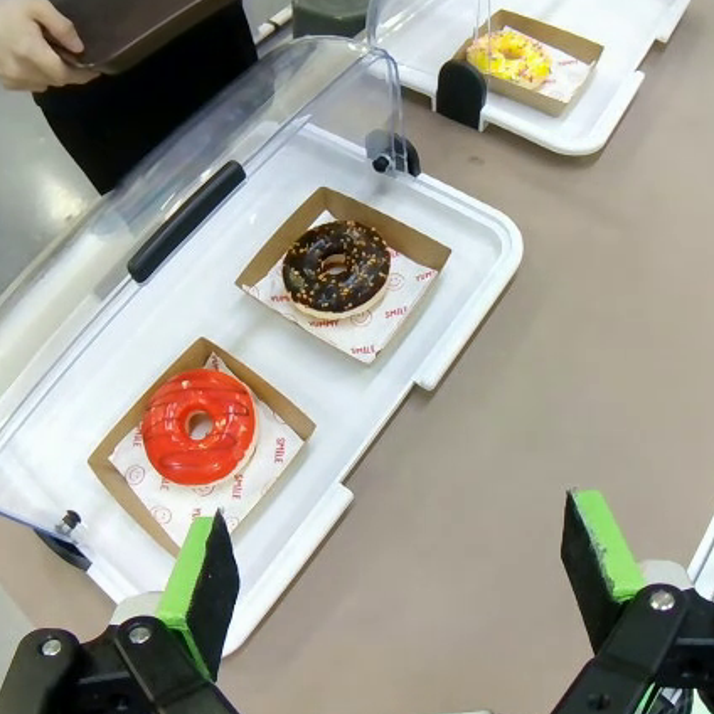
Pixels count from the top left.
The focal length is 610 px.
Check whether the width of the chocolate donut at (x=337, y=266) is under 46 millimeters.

no

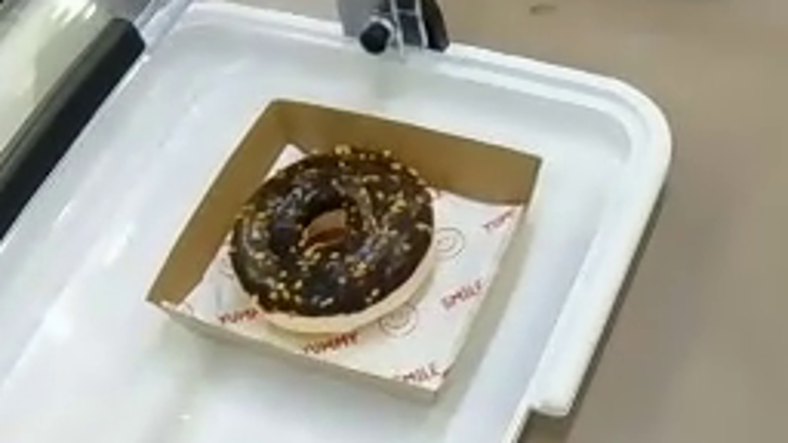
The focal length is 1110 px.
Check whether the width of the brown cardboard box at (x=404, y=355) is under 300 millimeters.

yes

